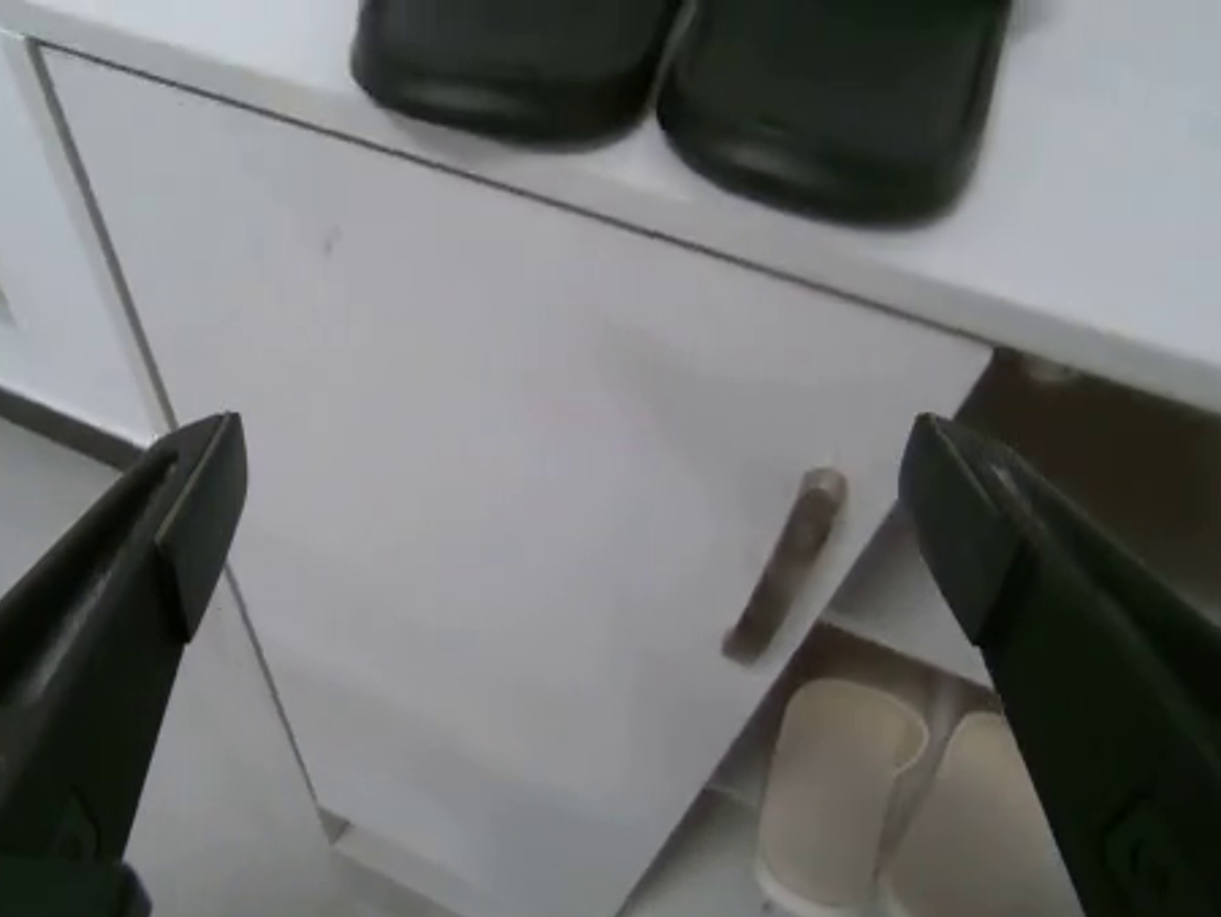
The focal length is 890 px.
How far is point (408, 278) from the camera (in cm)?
26.0
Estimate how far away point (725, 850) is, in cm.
72.4
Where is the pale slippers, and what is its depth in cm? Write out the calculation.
Pixel: (847, 798)
Edges: (786, 910), (872, 687)
Span in the image = √((872 − 786)² + (910 − 687)²) = 239 px
Physical span ≈ 15.2 cm
Distance = focal length × physical span ÷ span in the image = 890 × 15.2 ÷ 239 = 56.6 cm
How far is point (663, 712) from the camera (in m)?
0.38
